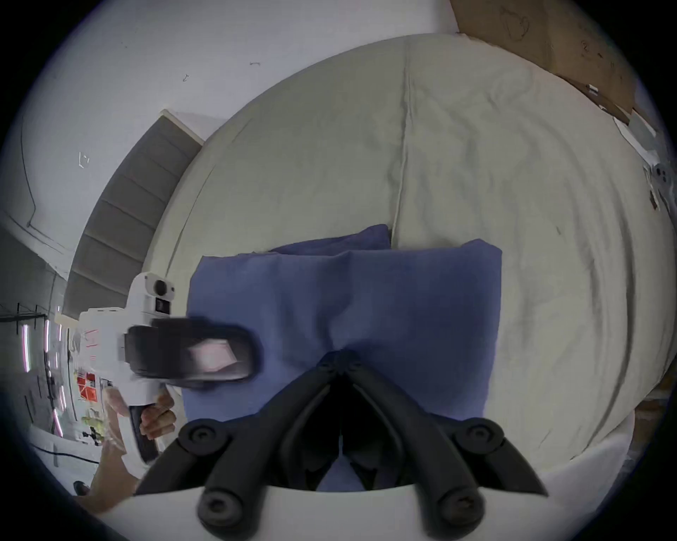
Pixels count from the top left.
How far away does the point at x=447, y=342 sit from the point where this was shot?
9.7 centimetres
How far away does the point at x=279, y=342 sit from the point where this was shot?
13.1 centimetres
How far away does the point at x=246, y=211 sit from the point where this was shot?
24.8 centimetres
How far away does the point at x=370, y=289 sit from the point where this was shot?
12.1 centimetres
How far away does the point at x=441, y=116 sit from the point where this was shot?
16.2 centimetres
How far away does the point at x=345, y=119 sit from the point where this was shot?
23.0 centimetres
